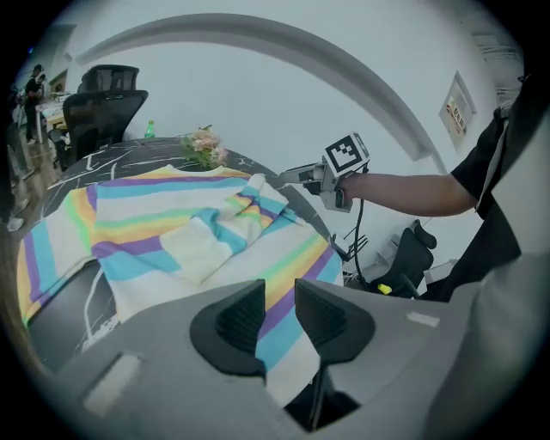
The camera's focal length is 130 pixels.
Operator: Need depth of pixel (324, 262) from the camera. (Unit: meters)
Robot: 0.288
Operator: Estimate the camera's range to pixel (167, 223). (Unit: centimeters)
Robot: 17.3
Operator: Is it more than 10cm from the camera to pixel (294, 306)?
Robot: yes
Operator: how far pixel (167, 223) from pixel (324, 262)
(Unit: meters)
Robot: 0.327
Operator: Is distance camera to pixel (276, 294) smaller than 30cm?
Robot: yes
